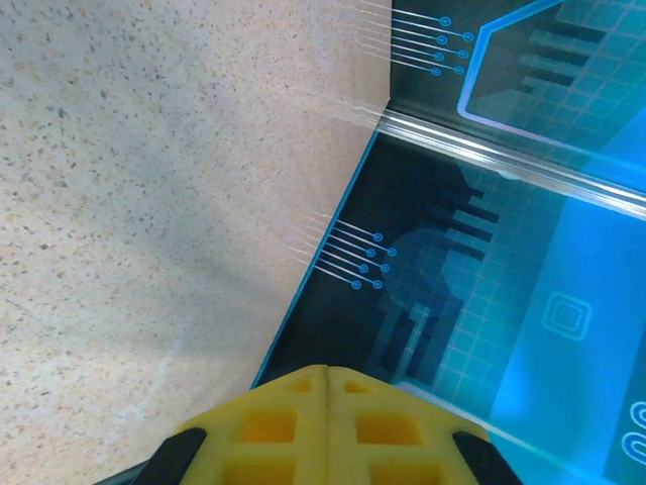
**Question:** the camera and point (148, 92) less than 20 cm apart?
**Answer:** nope

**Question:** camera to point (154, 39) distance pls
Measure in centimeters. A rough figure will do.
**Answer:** 23 cm, roughly.

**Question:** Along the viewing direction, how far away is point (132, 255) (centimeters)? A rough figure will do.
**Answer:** The camera is 29 cm from point (132, 255).

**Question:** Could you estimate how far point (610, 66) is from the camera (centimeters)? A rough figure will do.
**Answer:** Somewhere near 55 cm.

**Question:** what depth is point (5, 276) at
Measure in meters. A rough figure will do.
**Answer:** I'd estimate 0.20 m.

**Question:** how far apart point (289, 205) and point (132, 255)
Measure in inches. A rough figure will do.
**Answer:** My estimate is 11 in.

